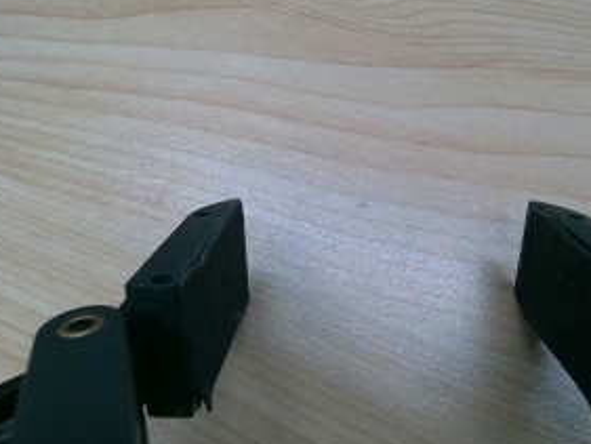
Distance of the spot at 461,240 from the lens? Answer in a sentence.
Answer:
In camera coordinates, the spot at 461,240 has a depth of 108 mm.
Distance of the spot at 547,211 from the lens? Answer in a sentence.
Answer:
In camera coordinates, the spot at 547,211 has a depth of 80 mm.
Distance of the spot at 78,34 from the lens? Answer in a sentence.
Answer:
In camera coordinates, the spot at 78,34 has a depth of 156 mm.
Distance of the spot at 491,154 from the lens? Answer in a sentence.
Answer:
In camera coordinates, the spot at 491,154 has a depth of 119 mm.
